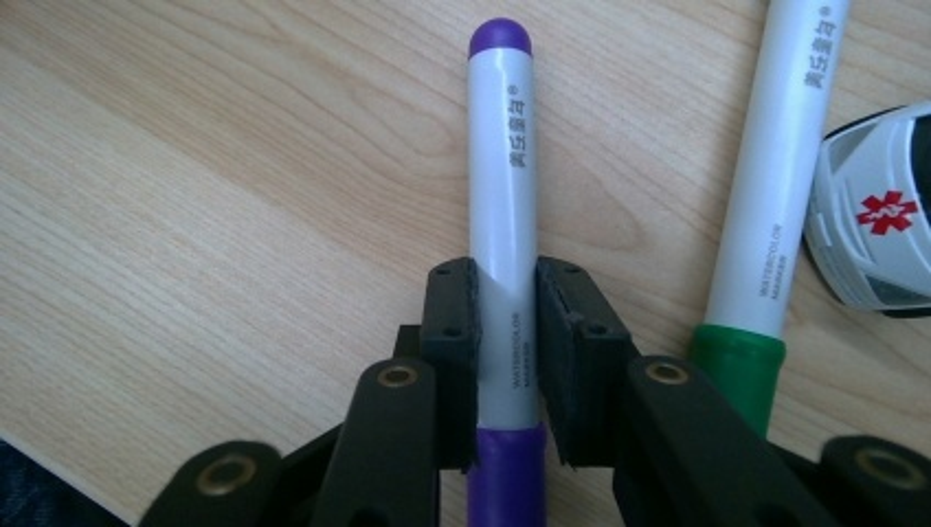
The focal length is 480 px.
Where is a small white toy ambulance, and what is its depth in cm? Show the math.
Location: (868, 227)
Edge pixels: (867, 119), (867, 308)
Span in the image = 308 - 119 = 189 px
Actual span ≈ 3.8 cm
Distance from the camera = focal length * actual span / span in the image = 480 * 3.8 / 189 = 9.7 cm
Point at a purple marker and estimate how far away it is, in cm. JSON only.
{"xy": [506, 475], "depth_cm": 8.4}
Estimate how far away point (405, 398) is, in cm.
6.3
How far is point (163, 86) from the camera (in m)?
0.12
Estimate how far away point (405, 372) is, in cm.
6.9
